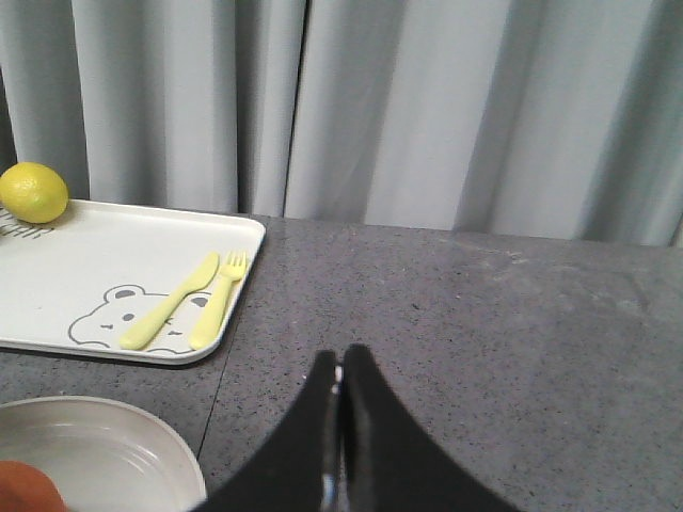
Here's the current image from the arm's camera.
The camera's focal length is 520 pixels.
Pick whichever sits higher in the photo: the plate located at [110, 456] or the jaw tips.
In the photo, the jaw tips appear higher than the plate located at [110, 456].
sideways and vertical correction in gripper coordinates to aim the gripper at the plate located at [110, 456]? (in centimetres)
Shift 14.6 cm left and 16.9 cm down.
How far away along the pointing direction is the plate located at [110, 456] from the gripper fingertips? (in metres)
Around 0.164 m to go.
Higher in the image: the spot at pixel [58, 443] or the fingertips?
In the image, the fingertips appear higher than the spot at pixel [58, 443].
